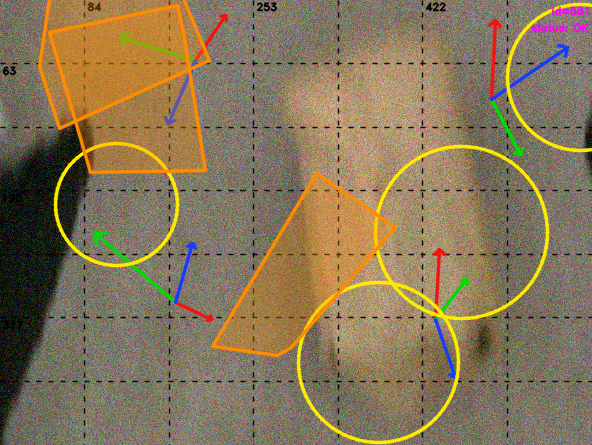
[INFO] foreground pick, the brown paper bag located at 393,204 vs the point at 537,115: brown paper bag located at 393,204
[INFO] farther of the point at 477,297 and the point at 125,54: point at 125,54
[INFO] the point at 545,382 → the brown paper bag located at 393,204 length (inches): 5
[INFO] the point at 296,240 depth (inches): 15
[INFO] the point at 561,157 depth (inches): 15
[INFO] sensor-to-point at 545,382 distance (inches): 14
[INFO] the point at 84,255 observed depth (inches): 15
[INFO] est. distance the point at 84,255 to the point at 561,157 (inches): 12
